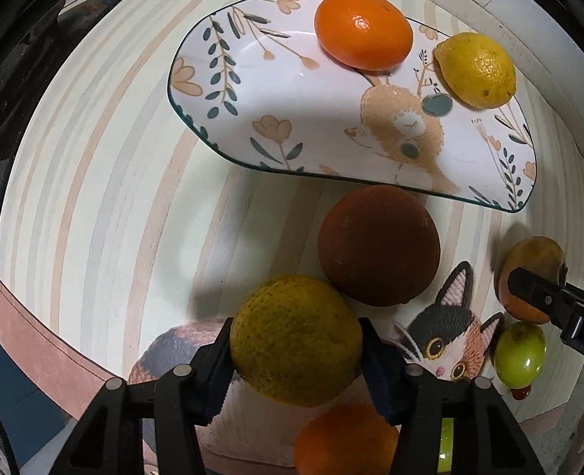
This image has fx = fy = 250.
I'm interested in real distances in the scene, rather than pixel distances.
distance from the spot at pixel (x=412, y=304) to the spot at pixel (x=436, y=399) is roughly 88 millimeters
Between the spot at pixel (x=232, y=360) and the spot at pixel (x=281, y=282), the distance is 39 millimeters.
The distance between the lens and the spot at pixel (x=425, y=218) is 88 millimeters.
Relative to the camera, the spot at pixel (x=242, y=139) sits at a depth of 114 millimeters.
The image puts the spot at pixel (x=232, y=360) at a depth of 90 millimeters.
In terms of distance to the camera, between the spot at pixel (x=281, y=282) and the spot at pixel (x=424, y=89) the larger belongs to the spot at pixel (x=424, y=89).
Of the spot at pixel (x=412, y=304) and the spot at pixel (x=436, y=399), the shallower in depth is the spot at pixel (x=436, y=399).
